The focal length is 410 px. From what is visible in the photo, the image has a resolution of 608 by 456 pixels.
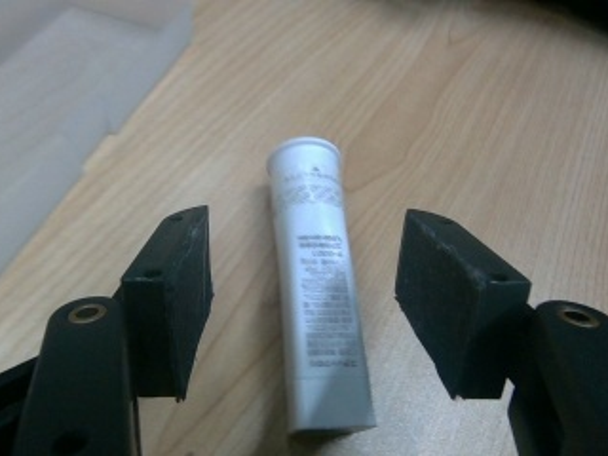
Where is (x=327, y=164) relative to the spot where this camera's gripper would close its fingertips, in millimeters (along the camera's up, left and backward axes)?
(29, -8, -25)

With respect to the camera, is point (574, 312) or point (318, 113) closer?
point (574, 312)

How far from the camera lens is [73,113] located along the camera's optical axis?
16.3cm

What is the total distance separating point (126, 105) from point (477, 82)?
0.172 meters

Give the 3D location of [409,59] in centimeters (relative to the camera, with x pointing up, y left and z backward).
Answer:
(8.7, -5.4, -21.9)

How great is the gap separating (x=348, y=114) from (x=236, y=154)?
0.057 metres

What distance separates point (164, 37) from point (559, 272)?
19.7 cm

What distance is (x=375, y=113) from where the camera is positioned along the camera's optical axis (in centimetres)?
19.2

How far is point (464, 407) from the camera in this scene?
12.8 centimetres

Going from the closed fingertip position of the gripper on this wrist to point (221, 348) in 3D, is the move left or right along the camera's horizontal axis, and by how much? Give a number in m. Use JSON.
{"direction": "left", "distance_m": 0.025}

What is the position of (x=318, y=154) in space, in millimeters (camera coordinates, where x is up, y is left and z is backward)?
(24, -4, -138)

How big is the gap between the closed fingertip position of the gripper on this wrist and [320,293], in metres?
0.012

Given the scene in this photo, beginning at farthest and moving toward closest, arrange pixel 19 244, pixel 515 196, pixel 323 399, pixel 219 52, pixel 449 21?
pixel 449 21 > pixel 219 52 > pixel 515 196 > pixel 19 244 > pixel 323 399

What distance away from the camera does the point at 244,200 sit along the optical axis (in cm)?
15.5

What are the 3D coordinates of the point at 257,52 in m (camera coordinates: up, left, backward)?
(0.088, 0.024, -0.204)

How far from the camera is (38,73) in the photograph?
0.566ft

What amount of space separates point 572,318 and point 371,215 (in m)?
0.092

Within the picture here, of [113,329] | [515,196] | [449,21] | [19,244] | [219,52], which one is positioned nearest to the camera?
[113,329]

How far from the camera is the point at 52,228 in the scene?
0.442 ft

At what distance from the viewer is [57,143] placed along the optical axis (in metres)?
0.154

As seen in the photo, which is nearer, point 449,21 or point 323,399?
point 323,399

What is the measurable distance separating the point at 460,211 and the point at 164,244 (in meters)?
0.126

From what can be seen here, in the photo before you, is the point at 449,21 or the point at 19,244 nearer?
the point at 19,244

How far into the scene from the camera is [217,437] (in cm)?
11.2

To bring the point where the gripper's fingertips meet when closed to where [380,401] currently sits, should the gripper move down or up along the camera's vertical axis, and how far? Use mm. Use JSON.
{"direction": "down", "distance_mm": 44}

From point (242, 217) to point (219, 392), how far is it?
2.40 inches

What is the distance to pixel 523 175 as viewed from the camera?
0.187 meters
